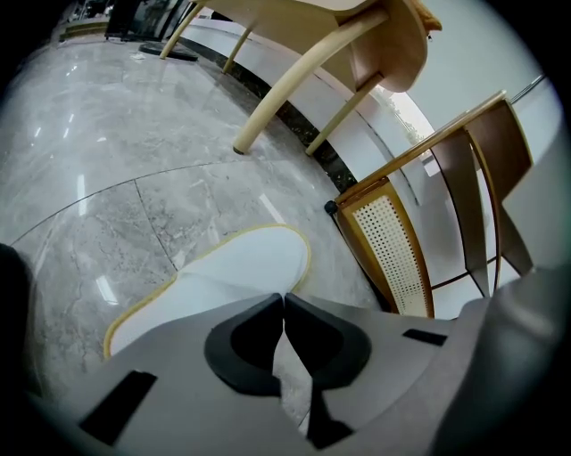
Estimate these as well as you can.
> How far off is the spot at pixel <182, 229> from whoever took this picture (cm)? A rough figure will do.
Approximately 13 cm.
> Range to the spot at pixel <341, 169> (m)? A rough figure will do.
Approximately 0.57 m.
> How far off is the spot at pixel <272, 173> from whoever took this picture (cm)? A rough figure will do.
Approximately 30 cm.
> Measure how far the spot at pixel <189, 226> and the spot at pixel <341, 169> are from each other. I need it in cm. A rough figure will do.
Approximately 64 cm.
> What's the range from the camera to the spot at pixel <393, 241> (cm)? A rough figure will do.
Approximately 31 cm.
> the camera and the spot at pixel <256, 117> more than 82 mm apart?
Yep.
